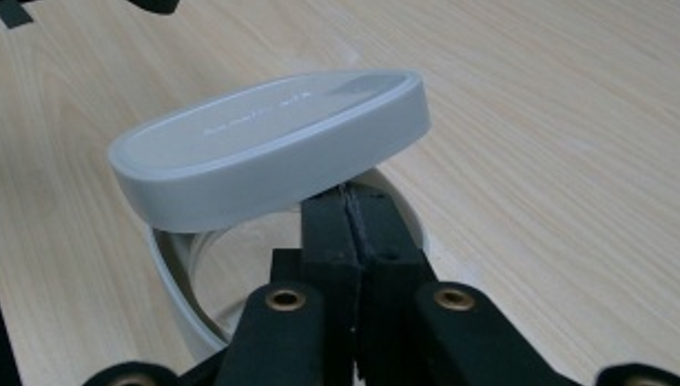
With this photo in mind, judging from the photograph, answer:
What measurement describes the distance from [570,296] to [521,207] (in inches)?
2.27

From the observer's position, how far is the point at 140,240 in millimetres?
249

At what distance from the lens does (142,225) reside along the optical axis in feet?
0.84

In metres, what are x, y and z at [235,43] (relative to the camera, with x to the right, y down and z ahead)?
(-0.082, -0.117, 0.372)

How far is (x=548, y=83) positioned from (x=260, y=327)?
0.36 metres

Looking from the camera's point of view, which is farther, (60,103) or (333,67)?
(333,67)

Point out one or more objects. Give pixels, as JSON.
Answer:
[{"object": "lid", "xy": [262, 143]}]

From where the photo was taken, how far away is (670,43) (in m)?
0.42

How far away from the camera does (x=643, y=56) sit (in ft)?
1.33

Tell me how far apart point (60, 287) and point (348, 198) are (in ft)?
0.63

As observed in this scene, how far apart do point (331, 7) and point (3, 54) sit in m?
0.26

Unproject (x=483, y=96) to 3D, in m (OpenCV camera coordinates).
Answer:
(0.102, -0.069, 0.353)

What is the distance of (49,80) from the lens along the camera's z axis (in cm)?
32.4

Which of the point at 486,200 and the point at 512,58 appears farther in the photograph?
the point at 512,58

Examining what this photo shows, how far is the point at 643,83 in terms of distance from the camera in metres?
0.38

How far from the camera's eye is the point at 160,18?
1.263 feet

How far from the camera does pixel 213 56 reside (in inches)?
14.11

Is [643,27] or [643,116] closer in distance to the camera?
[643,116]
